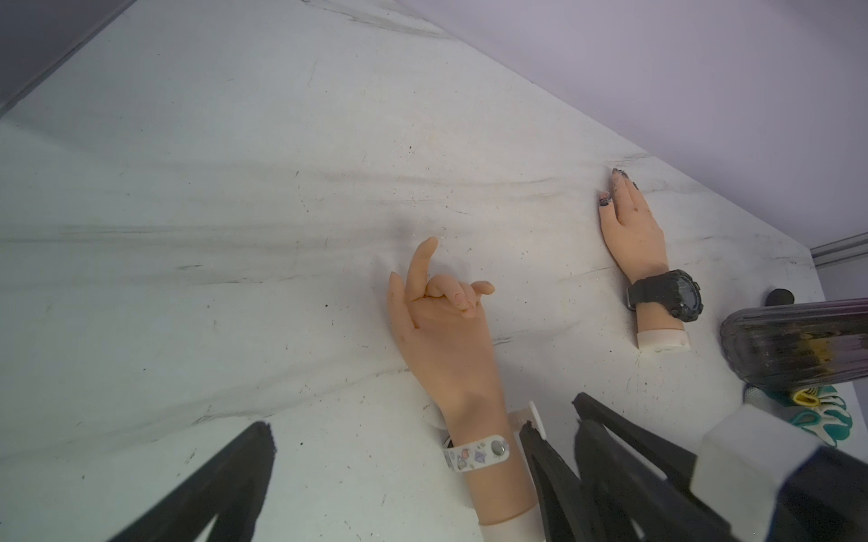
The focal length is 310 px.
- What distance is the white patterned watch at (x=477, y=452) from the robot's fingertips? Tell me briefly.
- 0.147 m, roughly.
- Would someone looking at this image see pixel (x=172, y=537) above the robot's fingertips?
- No.
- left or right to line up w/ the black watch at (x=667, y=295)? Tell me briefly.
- Going by the photo, right.
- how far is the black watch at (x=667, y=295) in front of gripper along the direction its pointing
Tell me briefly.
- Estimated 0.224 m.
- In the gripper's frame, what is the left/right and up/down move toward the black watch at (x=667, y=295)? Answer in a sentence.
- Move 0.266 m right and 0.089 m down.
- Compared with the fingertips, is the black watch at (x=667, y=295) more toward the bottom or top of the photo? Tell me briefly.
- The black watch at (x=667, y=295) is nearer the top of the photo than the fingertips.
